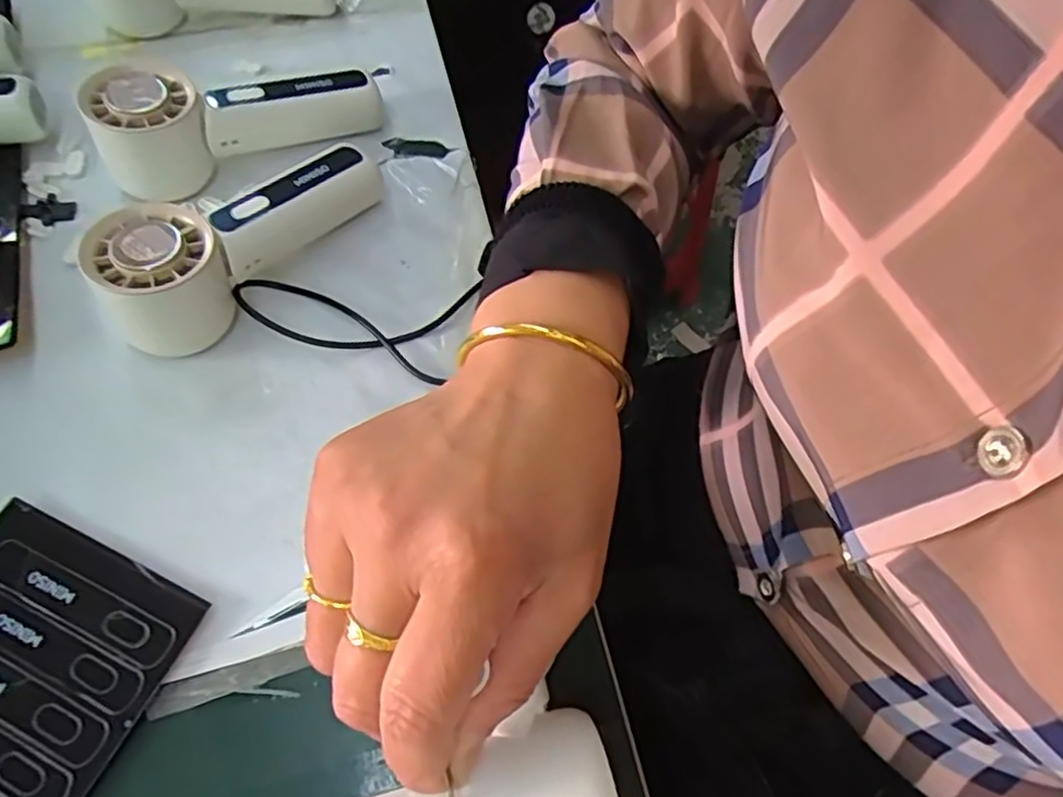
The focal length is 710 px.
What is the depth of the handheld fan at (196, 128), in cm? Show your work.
Opposite edges: (80, 115), (384, 115)
True size ≈ 17.3 cm
Size in pixels = 384 - 80 = 304 px
Distance from the camera = focal length × true size / size in pixels = 710 × 17.3 / 304 = 40.4 cm
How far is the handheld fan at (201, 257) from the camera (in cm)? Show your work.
Opposite edges: (82, 277), (384, 189)
True size ≈ 16.2 cm
Size in pixels = √((384 - 82)² + (277 - 189)²) = 315 px
Distance from the camera = focal length × true size / size in pixels = 710 × 16.2 / 315 = 36.5 cm
